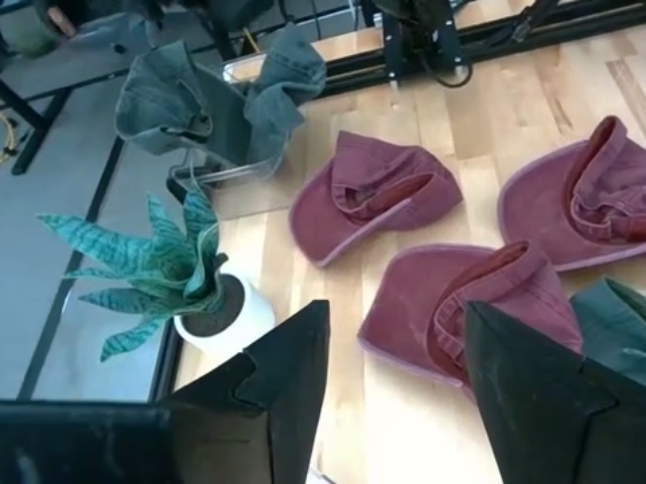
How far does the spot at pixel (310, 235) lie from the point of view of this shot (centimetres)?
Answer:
59.7 centimetres.
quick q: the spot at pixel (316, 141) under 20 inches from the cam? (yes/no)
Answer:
No.
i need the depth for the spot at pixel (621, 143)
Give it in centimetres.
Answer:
48.1 centimetres.
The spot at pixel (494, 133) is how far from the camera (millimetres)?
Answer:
605 millimetres.
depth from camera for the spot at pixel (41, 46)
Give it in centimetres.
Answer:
332.5 centimetres.
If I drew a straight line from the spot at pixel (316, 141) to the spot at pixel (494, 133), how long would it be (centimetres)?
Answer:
27.4 centimetres.
